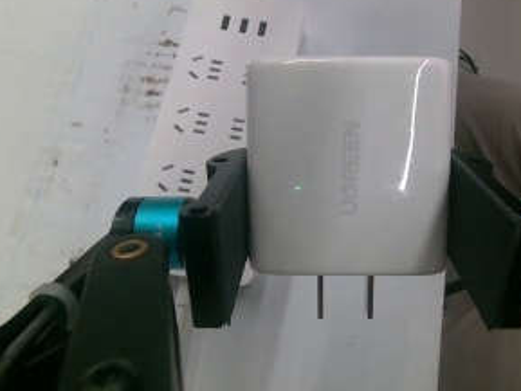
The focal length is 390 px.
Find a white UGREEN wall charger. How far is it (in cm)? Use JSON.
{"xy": [350, 116], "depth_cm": 9.2}
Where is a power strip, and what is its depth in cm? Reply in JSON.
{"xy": [242, 26], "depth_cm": 29.2}
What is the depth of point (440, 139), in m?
0.09
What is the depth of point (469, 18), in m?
1.10
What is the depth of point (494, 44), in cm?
108.3
